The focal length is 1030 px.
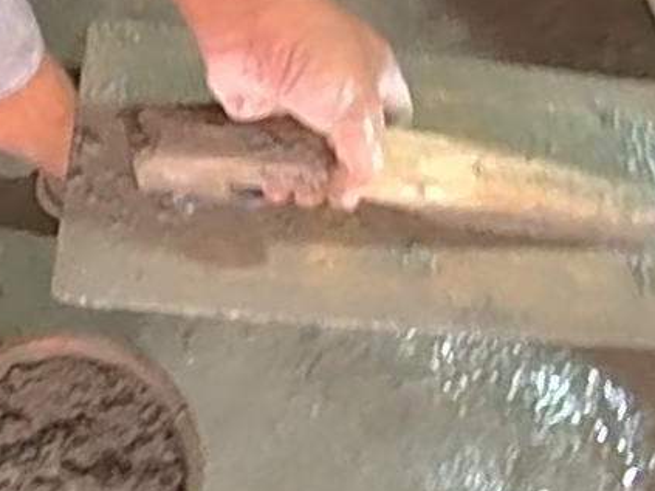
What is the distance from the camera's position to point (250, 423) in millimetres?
1103

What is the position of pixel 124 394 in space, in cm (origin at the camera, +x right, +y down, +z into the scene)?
(-19.3, 14.1, 94.8)

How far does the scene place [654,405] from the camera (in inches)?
46.66

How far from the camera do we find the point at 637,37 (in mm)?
1357

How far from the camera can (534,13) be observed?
1.348 meters

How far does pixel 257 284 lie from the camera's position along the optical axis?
57.8 cm

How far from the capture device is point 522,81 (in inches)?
24.35

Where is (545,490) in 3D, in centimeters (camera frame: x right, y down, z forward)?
(22.4, 26.3, 113.8)

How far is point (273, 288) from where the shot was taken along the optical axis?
1.898 ft

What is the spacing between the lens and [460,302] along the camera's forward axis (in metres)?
0.589

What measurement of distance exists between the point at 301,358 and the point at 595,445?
12.82 inches

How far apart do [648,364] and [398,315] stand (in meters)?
0.685

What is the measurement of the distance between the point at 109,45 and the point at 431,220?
20.9cm

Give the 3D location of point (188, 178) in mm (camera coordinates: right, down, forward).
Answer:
(-76, -35, 545)

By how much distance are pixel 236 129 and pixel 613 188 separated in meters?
0.206

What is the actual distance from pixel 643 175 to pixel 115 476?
0.542 metres

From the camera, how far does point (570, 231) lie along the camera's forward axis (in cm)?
58.7
